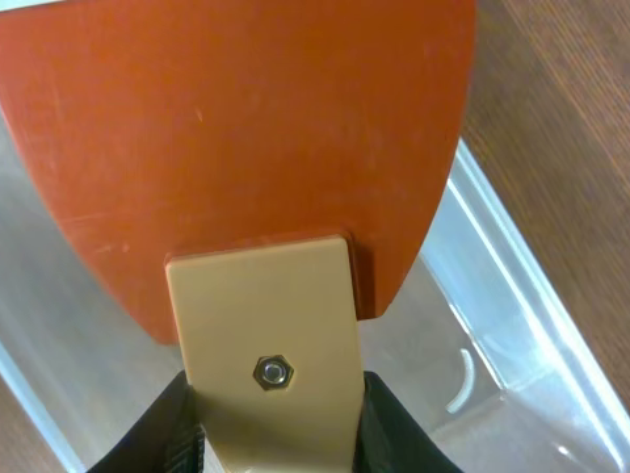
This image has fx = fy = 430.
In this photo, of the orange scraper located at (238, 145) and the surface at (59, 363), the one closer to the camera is the orange scraper located at (238, 145).
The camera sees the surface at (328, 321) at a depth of 3.2 inches.
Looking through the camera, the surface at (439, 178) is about 3.3 inches away.
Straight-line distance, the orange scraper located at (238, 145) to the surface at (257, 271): 1.0 inches.
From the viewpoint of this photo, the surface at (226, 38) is 3.0 inches away.
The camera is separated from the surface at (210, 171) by 3.2 inches.
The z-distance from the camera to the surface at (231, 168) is 3.2 inches.
